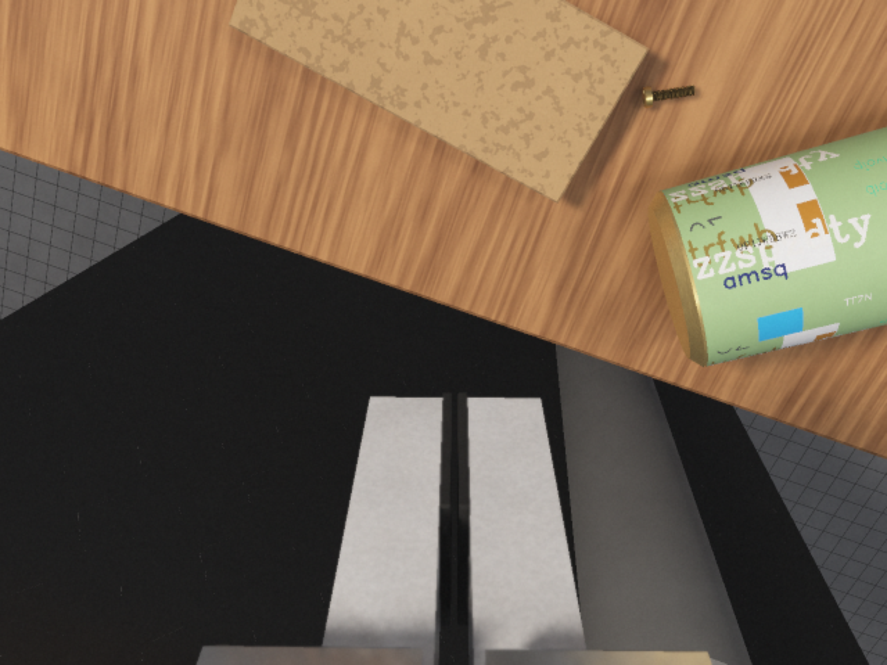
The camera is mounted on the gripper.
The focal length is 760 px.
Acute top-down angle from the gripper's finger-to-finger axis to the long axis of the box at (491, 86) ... 27 deg
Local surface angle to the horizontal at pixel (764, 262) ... 19 deg
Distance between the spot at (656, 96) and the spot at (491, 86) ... 6.2 cm
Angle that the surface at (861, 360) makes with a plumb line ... 90 deg
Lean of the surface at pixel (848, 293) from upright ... 79 deg
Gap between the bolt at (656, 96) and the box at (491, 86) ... 0.8 cm
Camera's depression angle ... 66 deg
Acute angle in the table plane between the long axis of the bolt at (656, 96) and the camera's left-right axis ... 9 deg
